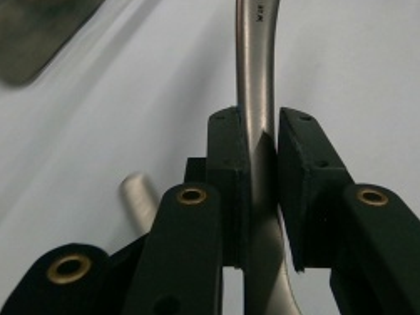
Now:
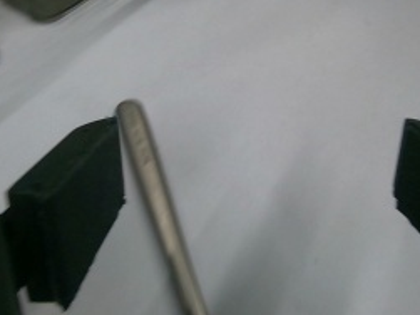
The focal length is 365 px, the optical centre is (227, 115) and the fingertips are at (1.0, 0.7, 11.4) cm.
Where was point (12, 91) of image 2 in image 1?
[4, 182]
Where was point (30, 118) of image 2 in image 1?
[31, 213]
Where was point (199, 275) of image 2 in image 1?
out of view
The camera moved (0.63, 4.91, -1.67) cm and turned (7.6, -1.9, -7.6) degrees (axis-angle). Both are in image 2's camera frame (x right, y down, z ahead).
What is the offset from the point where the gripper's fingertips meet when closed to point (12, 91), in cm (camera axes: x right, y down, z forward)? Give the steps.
Same point in image 1: (4, 182)
Lens distortion: small
Without the rotation = (4, 182) rotated by (-7.6, 1.9, 7.6) degrees = (4, 201)
Shift in y = 201 - 91 = 110 px
Pixels from centre = 201 - 115 = 86 px
Depth = (focal length × move down - pixels from centre × move ahead) / shift = (365 × 4.91 - 86 × (-1.67)) / 110 = (1792.15 - (-143.62)) / 110 = 1935.77 / 110 = 17.6 cm
Right of the camera = (x - centre x) × depth / focal length = (12 - 227) × 17.6 / 365 = -10.4 cm
Down from the camera = (y - centre y) × depth / focal length = (91 - 115) × 17.6 / 365 = -1.2 cm
From the fingertips = (right, down, depth) - fingertips = (-10.4, -1.2, 17.6) - (1.0, 0.7, 11.4) = (-11.4, -1.9, 6.2) cm
Between the fingers? no
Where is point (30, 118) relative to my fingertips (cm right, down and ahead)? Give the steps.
Same point in image 1: (31, 213)
Lens distortion: small
Without the rotation = (31, 213) rotated by (-7.6, 1.9, 7.6) degrees = (24, 237)
Shift in y = 237 - 118 = 119 px
Pixels from centre = 237 - 115 = 122 px
Depth = (focal length × move down - pixels from centre × move ahead) / shift = (365 × 4.91 - 122 × (-1.67)) / 119 = (1792.15 - (-203.74)) / 119 = 1995.89 / 119 = 16.8 cm
Right of the camera = (x - centre x) × depth / focal length = (30 - 227) × 16.8 / 365 = -9.1 cm
Down from the camera = (y - centre y) × depth / focal length = (118 - 115) × 16.8 / 365 = 0.1 cm
From the fingertips = (right, down, depth) - fingertips = (-9.1, 0.1, 16.8) - (1.0, 0.7, 11.4) = (-10.1, -0.6, 5.4) cm
Between the fingers? no
